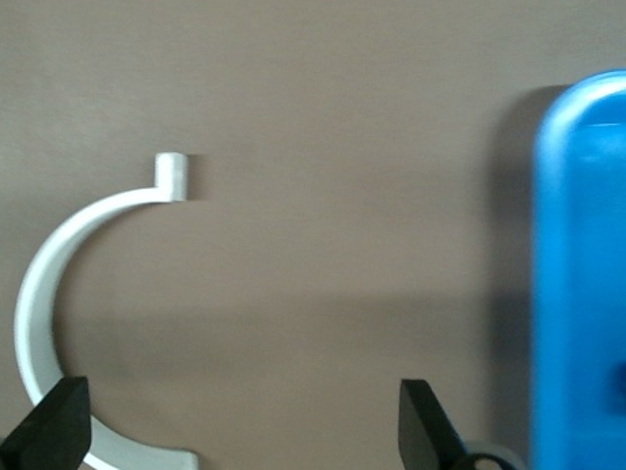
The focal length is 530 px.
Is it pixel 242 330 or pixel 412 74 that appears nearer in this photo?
pixel 412 74

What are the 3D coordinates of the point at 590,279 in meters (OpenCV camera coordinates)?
(0.146, 0.023, 0.289)

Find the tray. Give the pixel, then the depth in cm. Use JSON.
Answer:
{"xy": [613, 284], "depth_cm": 28.9}

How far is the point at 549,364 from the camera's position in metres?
0.266

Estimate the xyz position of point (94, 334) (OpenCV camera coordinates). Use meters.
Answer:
(-0.127, 0.058, 0.301)

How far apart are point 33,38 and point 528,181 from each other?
280 mm

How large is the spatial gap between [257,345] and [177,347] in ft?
0.152

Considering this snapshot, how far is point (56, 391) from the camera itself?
136mm

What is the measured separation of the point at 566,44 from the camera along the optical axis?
27.3cm

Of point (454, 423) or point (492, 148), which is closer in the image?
point (492, 148)

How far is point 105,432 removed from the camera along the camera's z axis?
0.999 ft

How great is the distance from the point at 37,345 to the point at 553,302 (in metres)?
0.271

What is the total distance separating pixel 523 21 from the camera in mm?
271

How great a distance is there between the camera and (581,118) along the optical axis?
25.5 cm

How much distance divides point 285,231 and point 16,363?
0.180 m

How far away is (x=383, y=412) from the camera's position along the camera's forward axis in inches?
12.00

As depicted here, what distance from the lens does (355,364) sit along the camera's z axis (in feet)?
0.987
